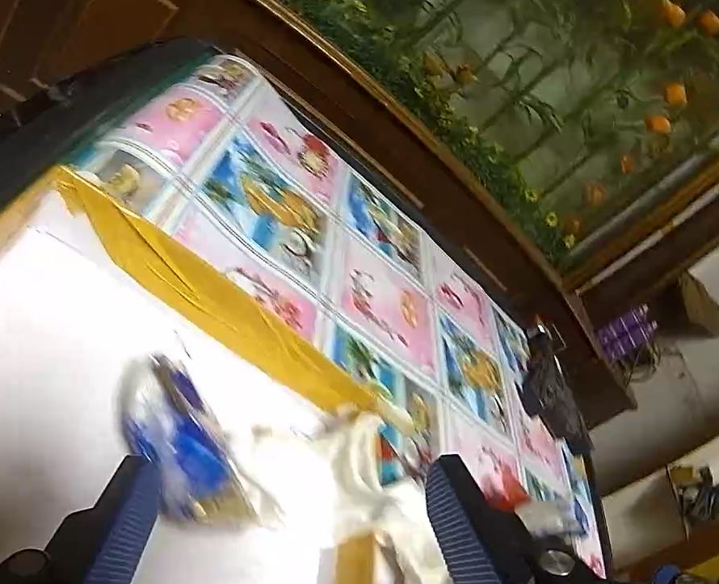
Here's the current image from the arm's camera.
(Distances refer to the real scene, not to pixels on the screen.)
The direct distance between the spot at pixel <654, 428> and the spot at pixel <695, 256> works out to 65.0 centimetres.
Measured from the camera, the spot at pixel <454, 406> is 47.0 centimetres away.
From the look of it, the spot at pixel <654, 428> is 161.0 centimetres from the camera.
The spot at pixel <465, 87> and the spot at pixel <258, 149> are 100.6 centimetres apart.
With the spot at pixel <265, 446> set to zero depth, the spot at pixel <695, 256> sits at 123.8 centimetres.
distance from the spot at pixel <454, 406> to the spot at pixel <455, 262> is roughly 30.1 centimetres
